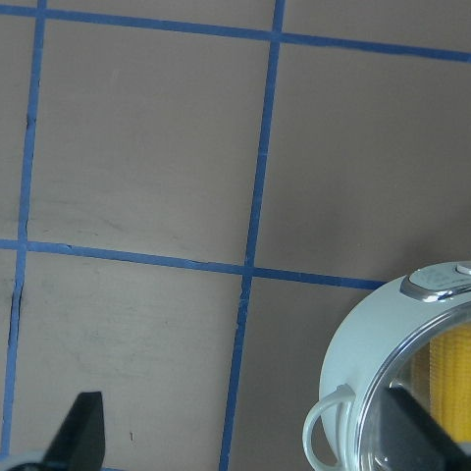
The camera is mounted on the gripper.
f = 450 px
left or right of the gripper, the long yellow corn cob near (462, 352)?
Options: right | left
right
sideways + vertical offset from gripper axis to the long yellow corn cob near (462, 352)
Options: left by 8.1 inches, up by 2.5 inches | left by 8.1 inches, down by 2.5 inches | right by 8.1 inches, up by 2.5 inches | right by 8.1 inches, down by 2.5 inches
right by 8.1 inches, down by 2.5 inches
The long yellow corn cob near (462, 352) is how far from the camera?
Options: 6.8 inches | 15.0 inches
15.0 inches
